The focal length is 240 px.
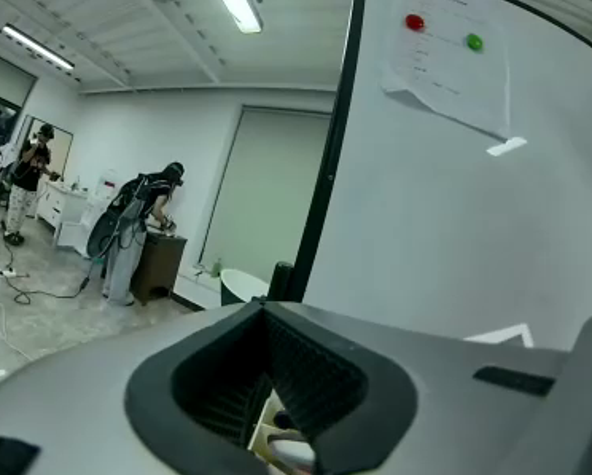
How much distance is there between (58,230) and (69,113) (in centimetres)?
277.2

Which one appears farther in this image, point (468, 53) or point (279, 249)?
point (279, 249)

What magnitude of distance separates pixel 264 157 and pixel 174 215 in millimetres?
1399

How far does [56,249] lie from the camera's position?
240.1cm

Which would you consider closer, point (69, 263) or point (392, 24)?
point (392, 24)

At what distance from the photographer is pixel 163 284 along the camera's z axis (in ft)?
8.312

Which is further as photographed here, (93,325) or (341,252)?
(93,325)

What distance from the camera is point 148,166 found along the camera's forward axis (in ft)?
9.537

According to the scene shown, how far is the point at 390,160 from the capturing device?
0.913 feet

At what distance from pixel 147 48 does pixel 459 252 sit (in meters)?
3.636

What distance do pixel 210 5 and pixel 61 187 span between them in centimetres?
350.5

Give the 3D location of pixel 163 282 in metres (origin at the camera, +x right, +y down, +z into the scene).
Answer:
(-1.493, 0.569, 2.524)

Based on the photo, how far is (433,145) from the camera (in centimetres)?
27.3

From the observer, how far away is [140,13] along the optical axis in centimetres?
146.7

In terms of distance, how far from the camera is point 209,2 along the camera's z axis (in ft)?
4.496

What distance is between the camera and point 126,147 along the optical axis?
9.799 ft

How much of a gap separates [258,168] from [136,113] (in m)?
2.414

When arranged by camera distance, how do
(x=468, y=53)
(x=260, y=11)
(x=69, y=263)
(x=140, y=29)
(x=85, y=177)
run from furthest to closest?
(x=85, y=177)
(x=69, y=263)
(x=140, y=29)
(x=260, y=11)
(x=468, y=53)

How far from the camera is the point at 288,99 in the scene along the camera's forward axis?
2.620m

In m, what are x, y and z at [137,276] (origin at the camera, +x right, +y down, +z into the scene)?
(-1.691, 0.488, 2.304)

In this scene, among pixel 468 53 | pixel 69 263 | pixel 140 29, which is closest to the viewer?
pixel 468 53

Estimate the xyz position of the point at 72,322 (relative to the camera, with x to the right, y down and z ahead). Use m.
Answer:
(-1.755, 0.794, 1.463)

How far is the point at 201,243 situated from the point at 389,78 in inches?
110.96
